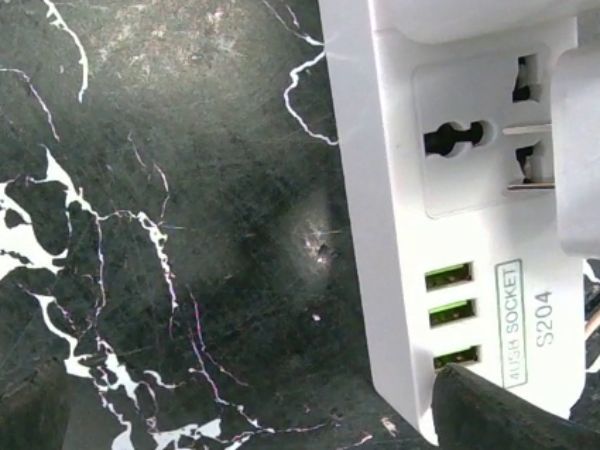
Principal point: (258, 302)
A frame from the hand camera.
1. Assuming the axes x right, y up, z backward, what is the location of the white plastic power strip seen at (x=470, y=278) in m relative to the camera?
(0.051, 0.006, -0.148)
